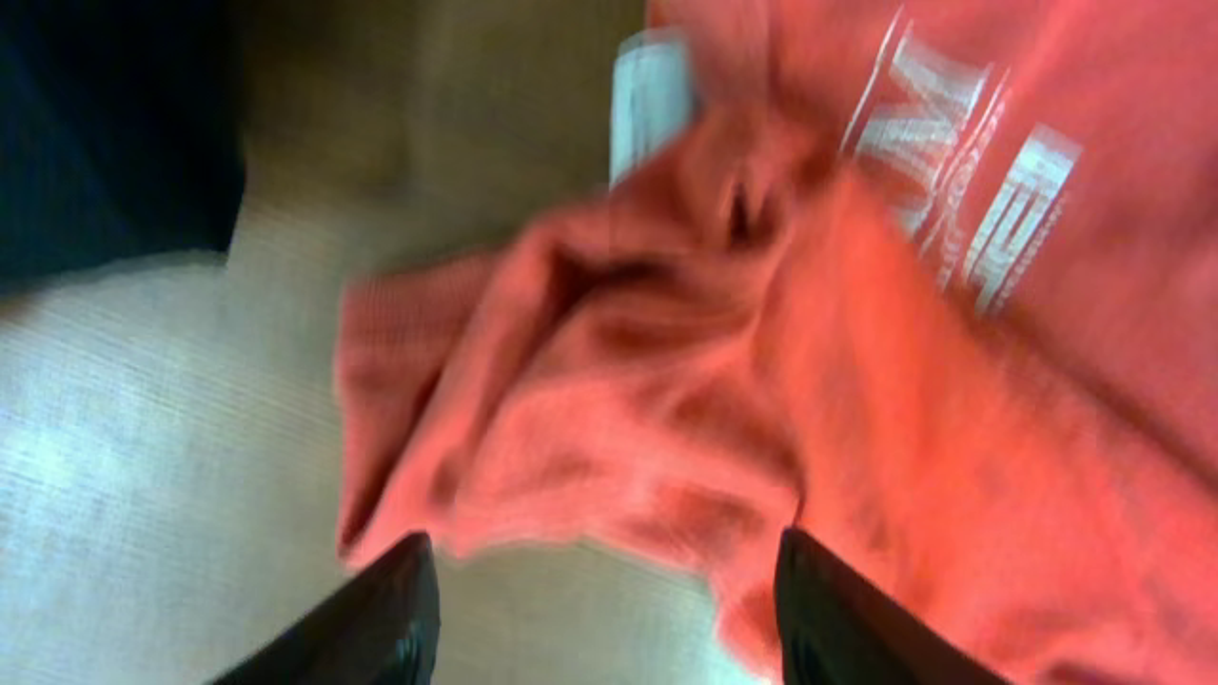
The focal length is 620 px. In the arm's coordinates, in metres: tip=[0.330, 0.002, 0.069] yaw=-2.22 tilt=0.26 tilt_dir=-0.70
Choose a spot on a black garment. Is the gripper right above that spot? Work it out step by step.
Black garment: pixel (120, 145)
Going straight down, the gripper lands at: (605, 430)
Gap right in the picture ≈ -0.090 m
Gap up in the picture ≈ 0.065 m
Picture right, in the arm's axes = (cos(yaw), sin(yaw)) = (cos(-2.22), sin(-2.22)) = (-0.605, -0.797)
Picture up, in the arm's axes = (-sin(yaw), cos(yaw)) = (0.797, -0.605)
Move = gap right * picture right + gap up * picture up = -0.090 * (-0.605, -0.797) + 0.065 * (0.797, -0.605) = (0.106, 0.032) m
Target = tip + move = (0.330, 0.002) + (0.106, 0.032) = (0.436, 0.034) m
Distance to move = sqrt(0.106^2 + 0.032^2) = 0.111 m
Lined up (within 0.02 m)? 0.111 >= 0.02, so no
